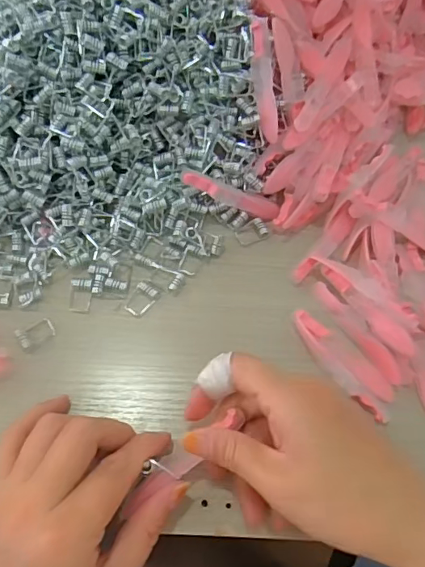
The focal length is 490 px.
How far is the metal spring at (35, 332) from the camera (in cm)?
30.4
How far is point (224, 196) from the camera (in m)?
0.338
